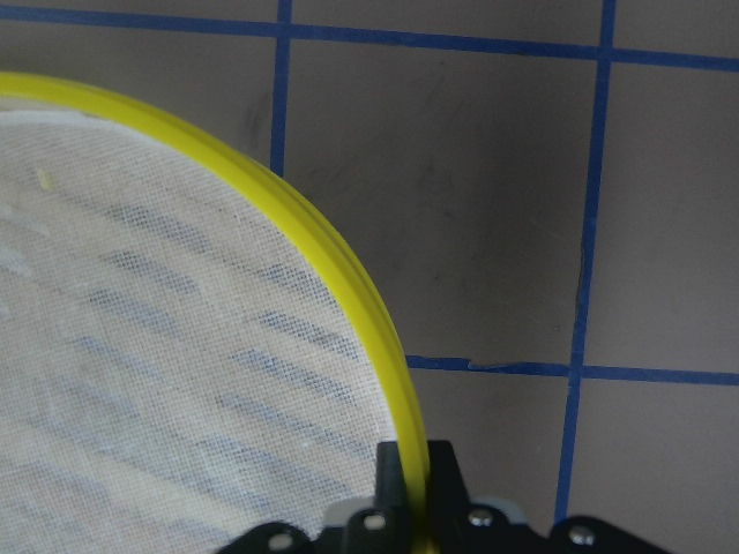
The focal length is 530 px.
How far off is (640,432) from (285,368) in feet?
1.180

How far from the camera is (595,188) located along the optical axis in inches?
15.62

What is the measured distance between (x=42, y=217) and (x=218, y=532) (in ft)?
0.369

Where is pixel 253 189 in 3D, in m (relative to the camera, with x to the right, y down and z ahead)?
(-0.029, -0.020, 0.127)

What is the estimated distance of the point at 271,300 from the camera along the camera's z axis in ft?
0.516

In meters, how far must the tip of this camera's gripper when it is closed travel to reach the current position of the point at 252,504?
0.052

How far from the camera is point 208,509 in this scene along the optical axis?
6.71 inches

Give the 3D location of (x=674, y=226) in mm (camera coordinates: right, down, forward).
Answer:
(225, -35, 401)

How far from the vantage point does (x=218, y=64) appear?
382 millimetres

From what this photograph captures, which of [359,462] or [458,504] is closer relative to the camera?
[458,504]

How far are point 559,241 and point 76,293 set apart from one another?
0.330m

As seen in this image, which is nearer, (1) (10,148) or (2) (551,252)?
(1) (10,148)

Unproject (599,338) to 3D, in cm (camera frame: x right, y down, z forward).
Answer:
(17.1, 5.0, 40.8)

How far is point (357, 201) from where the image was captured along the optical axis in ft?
1.293

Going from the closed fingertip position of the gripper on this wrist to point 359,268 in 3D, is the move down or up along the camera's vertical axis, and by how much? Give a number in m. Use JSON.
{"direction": "up", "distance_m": 0.061}

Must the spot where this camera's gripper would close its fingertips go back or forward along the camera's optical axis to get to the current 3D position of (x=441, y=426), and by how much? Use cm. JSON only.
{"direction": "forward", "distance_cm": 25.3}

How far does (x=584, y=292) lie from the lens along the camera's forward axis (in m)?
0.405

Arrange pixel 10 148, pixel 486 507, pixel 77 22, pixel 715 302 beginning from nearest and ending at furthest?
pixel 486 507
pixel 10 148
pixel 77 22
pixel 715 302

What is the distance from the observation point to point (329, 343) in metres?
0.156

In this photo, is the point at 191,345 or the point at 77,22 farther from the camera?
the point at 77,22

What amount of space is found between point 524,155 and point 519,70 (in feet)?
0.198

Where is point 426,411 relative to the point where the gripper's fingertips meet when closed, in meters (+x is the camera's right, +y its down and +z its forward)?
(0.028, 0.047, 0.252)

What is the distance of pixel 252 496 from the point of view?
0.550ft

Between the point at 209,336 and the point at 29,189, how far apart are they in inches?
2.69

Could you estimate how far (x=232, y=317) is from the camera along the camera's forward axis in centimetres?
16.1

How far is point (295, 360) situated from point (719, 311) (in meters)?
0.380

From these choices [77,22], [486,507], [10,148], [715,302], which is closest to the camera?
[486,507]
